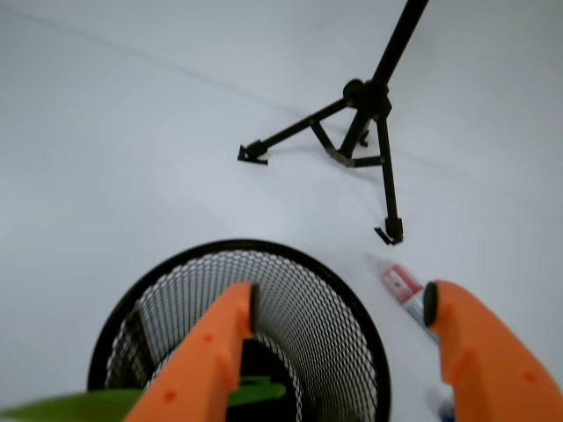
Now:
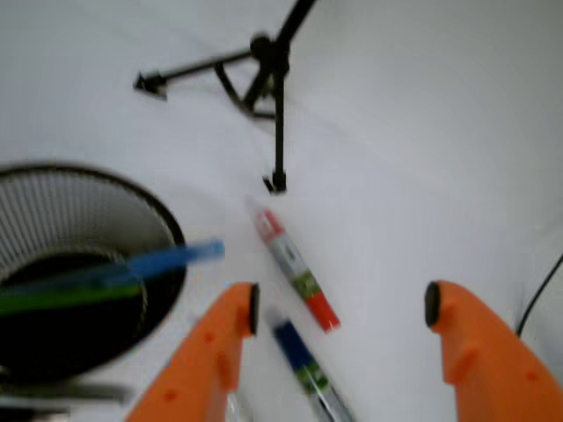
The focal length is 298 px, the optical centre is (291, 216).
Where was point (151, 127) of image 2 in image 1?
[260, 193]
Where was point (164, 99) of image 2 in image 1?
[266, 165]
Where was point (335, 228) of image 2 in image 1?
[472, 277]
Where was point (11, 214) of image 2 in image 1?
[173, 308]
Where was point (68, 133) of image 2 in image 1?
[190, 211]
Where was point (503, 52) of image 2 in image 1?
out of view
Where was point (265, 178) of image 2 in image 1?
[378, 230]
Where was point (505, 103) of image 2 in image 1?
out of view
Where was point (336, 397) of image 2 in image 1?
out of view
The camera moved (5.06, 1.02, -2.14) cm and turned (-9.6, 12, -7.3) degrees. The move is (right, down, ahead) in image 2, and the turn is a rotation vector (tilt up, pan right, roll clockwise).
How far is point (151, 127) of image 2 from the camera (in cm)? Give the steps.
Same point in image 1: (260, 193)
Lens distortion: small
With the camera's turn undone = (260, 193) rotated by (9.6, -12, 7.3) degrees = (199, 131)
Disparity in x = 199 - 151 = 48 px
Pixels from centre = 199 - 291 = -92 px
Depth = (focal length · move right - pixels from centre · move ahead) / disparity = (298 · 5.06 - (-92) · (-2.14)) / 48 = (1507.88 - 196.88) / 48 = 1311 / 48 = 27.3 cm
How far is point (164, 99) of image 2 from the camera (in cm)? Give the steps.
Same point in image 1: (266, 165)
Lens distortion: small
With the camera's turn undone = (266, 165) rotated by (9.6, -12, 7.3) degrees = (209, 101)
Disparity in x = 209 - 164 = 45 px
Pixels from centre = 209 - 291 = -82 px
Depth = (focal length · move right - pixels from centre · move ahead) / disparity = (298 · 5.06 - (-82) · (-2.14)) / 45 = (1507.88 - 175.48) / 45 = 1332.4 / 45 = 29.6 cm
